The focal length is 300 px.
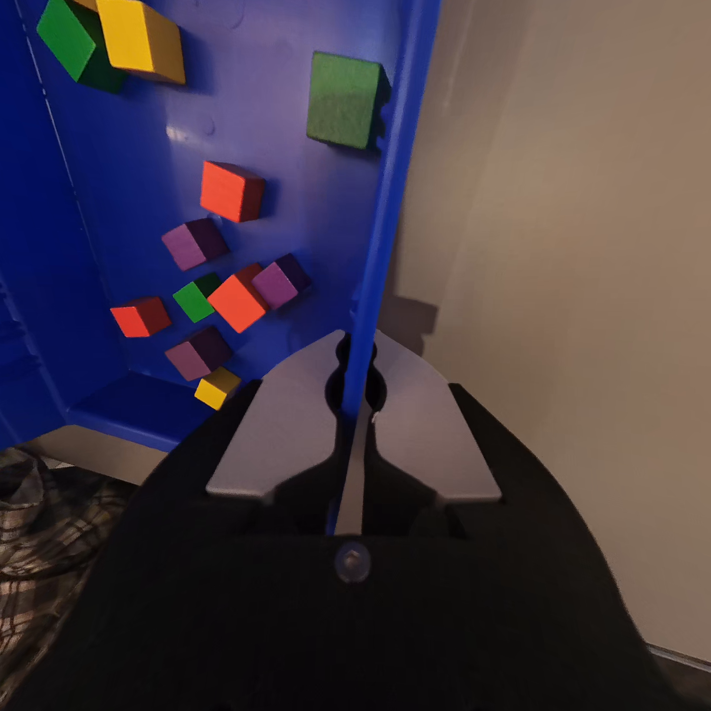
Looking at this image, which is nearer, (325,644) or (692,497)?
(325,644)

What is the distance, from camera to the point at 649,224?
5.11 inches

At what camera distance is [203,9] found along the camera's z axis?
0.408 feet

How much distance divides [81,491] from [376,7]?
0.570 m

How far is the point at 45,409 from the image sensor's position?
0.189 m

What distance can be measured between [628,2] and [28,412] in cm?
33.7

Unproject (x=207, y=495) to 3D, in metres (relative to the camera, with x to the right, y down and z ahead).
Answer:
(-0.031, 0.029, 0.062)

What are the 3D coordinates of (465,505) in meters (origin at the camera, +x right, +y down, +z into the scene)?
(0.023, 0.031, 0.062)

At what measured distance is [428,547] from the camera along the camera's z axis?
51 millimetres

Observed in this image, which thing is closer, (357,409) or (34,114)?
(357,409)

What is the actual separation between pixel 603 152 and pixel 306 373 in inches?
5.86

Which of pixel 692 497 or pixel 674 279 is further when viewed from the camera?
pixel 692 497

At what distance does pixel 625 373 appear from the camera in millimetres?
163

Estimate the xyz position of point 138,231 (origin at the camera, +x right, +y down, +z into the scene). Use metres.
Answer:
(-0.130, -0.074, 0.179)

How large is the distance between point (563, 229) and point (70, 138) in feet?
0.845

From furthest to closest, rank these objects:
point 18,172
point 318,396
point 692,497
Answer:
point 692,497 → point 18,172 → point 318,396

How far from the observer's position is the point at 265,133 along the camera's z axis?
0.142 meters

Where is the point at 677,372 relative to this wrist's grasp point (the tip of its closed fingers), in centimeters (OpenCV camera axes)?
(16.9, 1.8, 1.3)

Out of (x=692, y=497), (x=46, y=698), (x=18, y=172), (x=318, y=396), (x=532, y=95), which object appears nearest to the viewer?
(x=46, y=698)

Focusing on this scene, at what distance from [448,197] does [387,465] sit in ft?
0.422

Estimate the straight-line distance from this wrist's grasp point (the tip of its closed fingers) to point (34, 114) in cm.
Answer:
19.8

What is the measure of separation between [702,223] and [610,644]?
0.550 ft

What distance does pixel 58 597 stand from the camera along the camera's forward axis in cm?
37.2

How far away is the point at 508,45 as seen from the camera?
113 millimetres

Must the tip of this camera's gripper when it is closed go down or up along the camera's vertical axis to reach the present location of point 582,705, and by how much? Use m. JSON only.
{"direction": "down", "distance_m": 0.052}

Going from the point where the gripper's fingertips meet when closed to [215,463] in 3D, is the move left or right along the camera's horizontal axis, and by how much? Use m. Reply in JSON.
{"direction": "left", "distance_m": 0.032}

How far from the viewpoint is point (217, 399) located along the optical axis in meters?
0.201
